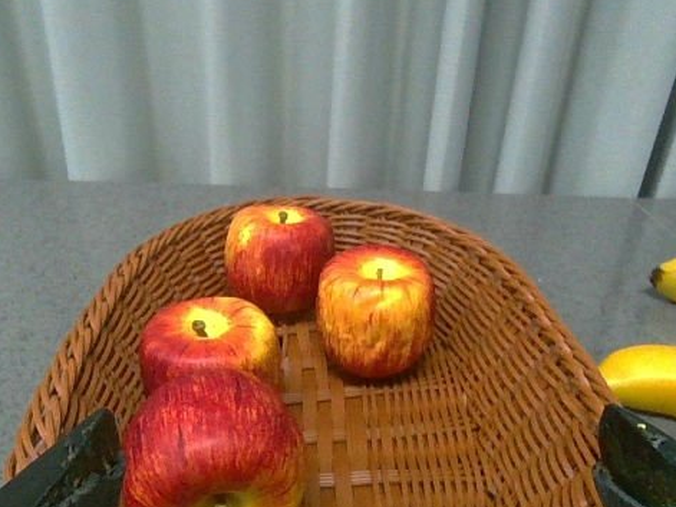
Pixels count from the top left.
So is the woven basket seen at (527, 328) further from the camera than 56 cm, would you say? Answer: No
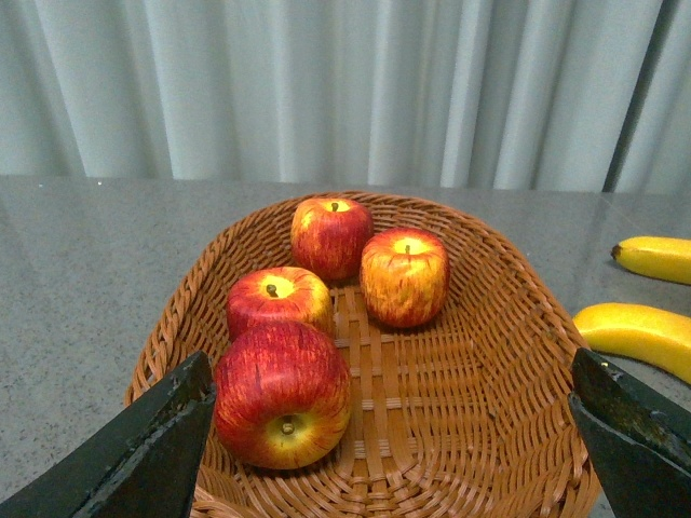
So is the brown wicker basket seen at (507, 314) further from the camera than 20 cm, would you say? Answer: Yes
